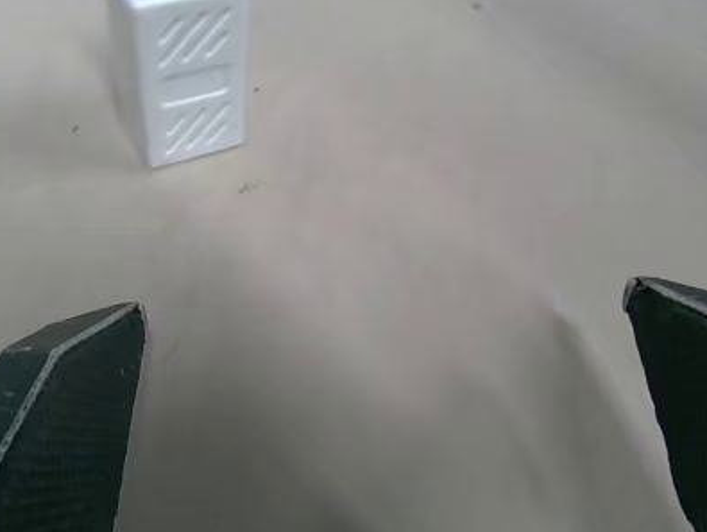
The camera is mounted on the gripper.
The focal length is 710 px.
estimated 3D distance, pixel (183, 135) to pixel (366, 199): 0.037 m
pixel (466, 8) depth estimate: 0.184 m
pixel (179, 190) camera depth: 0.133 m
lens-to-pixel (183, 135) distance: 0.134 m
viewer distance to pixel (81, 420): 0.075 m
